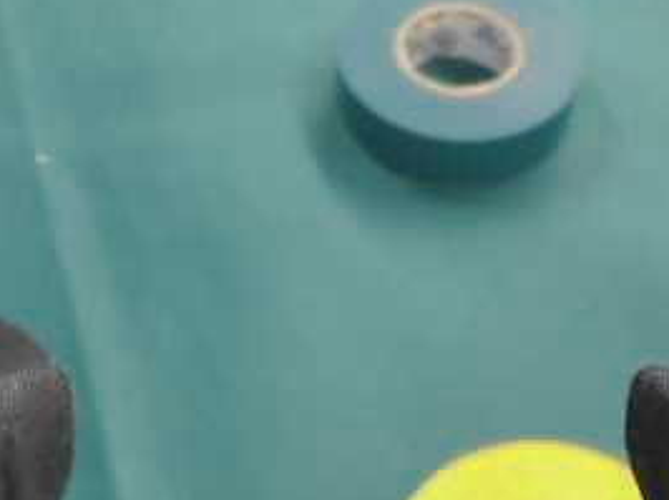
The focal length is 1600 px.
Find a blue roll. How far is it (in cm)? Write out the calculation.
Location: (461, 66)
Endpoints: (338, 69), (577, 86)
Size in pixels = √((577 - 338)² + (86 - 69)²) = 240 px
Actual size ≈ 6.9 cm
Distance from the camera = focal length × actual size / size in pixels = 1600 × 6.9 / 240 = 46.0 cm
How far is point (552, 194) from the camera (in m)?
0.462
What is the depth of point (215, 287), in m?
0.438
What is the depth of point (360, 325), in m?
0.432
